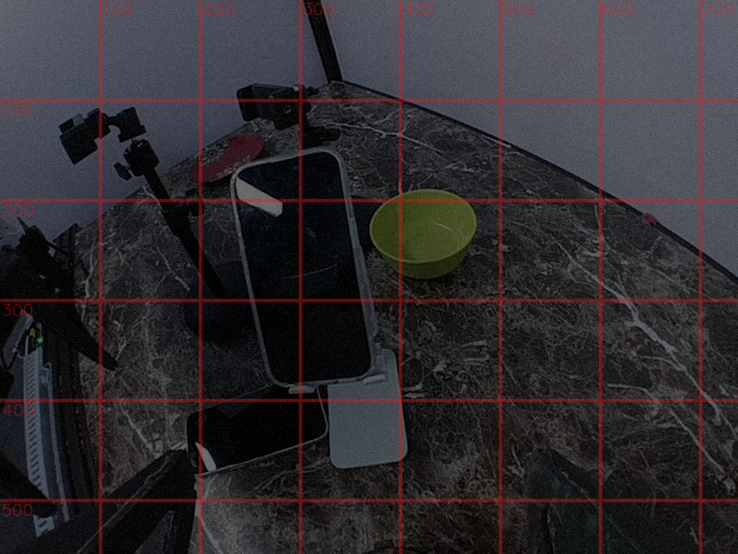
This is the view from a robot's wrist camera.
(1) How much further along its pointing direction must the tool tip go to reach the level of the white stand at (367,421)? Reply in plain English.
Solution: 18.1 centimeters ahead.
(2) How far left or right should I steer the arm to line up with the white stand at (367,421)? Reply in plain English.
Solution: 0.7 centimeters to the right, more or less.
